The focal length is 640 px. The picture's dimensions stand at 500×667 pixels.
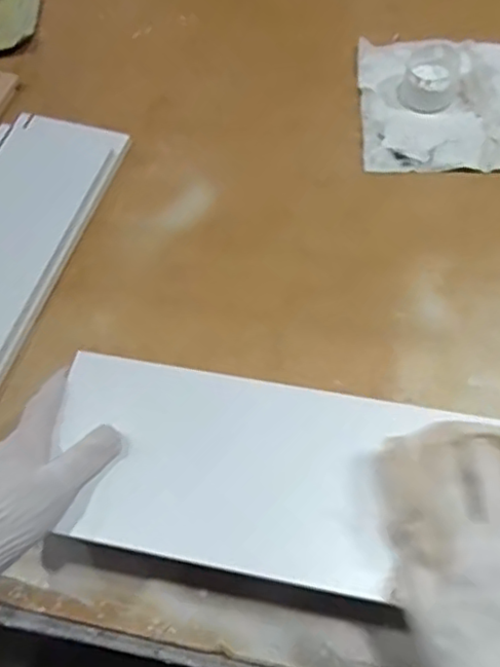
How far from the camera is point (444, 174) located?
715 millimetres

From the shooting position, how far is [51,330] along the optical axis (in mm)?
663

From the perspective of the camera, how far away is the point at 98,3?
2.917 feet

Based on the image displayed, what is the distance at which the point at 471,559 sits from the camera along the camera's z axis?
39.6 cm

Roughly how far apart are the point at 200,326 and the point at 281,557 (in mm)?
269

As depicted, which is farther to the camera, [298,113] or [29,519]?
[298,113]

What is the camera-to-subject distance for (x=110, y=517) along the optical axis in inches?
18.46

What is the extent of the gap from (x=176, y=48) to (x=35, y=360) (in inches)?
18.12

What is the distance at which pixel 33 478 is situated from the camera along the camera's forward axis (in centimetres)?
44.6

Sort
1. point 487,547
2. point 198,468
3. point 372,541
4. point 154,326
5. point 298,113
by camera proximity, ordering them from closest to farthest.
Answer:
point 487,547
point 372,541
point 198,468
point 154,326
point 298,113

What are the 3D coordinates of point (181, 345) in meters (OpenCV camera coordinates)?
(-0.069, 0.013, 0.646)

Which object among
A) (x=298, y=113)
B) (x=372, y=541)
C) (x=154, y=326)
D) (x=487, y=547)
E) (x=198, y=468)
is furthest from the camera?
(x=298, y=113)

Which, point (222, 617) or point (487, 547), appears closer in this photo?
point (487, 547)

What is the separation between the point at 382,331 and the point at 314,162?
22.3 centimetres

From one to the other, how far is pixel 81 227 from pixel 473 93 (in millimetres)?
485

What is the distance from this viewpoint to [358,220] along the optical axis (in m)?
0.687

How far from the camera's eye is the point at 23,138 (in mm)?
777

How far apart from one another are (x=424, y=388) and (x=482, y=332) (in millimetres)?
81

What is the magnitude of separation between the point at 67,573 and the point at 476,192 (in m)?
0.562

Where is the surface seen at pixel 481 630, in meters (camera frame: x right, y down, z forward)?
(0.137, 0.176, 0.371)

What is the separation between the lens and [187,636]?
515 millimetres

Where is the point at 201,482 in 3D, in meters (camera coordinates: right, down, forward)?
(-0.036, 0.113, 0.480)

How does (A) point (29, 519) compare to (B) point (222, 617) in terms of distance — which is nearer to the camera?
(A) point (29, 519)
